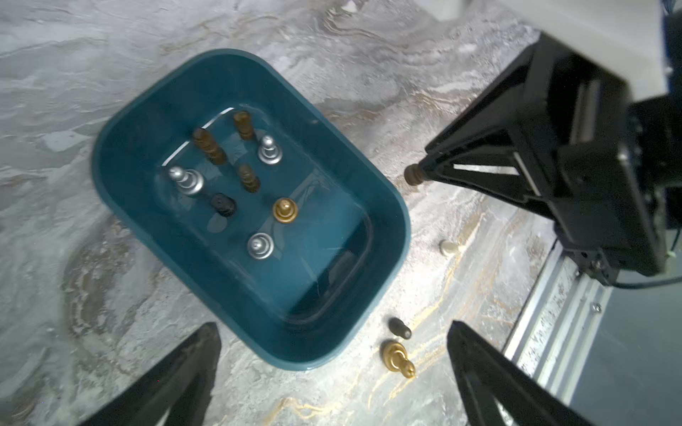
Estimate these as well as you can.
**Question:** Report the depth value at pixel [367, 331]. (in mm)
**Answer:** 246 millimeters

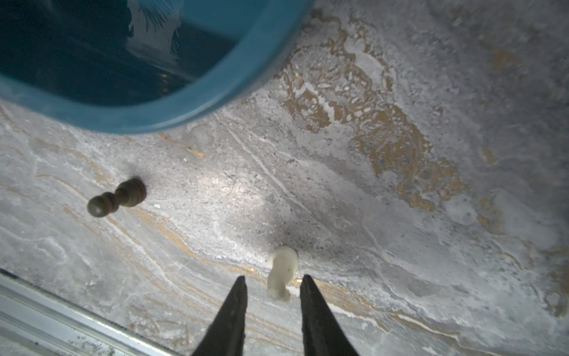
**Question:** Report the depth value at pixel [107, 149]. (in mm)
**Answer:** 120 millimeters

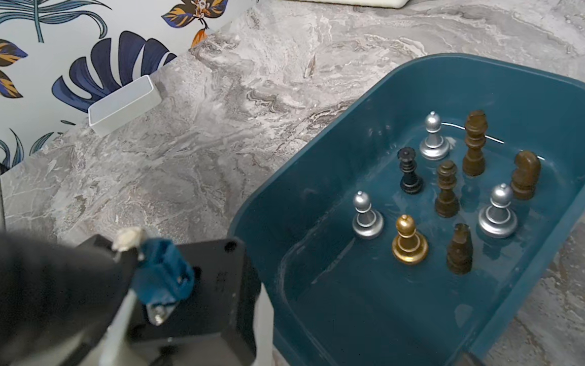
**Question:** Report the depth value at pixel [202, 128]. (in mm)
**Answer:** 452 millimeters

